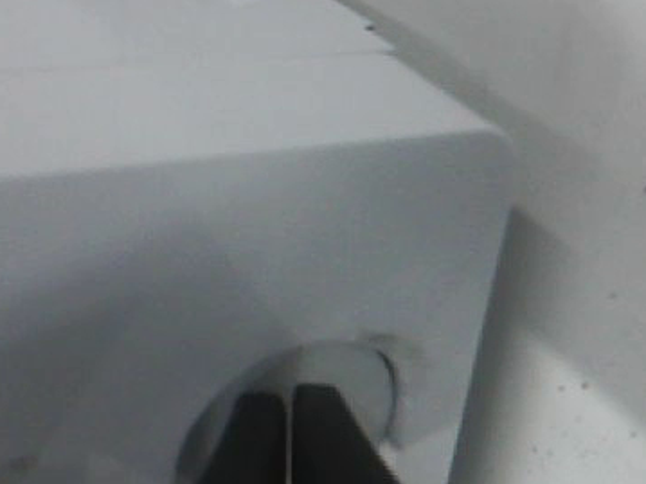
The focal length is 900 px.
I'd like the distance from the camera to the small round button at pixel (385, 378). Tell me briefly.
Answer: Looks like 0.125 metres.
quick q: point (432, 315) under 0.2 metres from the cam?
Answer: Yep.
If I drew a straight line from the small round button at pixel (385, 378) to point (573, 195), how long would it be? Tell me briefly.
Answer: Straight line: 0.040 metres.
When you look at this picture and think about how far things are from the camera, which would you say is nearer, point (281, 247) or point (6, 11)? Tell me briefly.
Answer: Pretty sure it's point (281, 247).
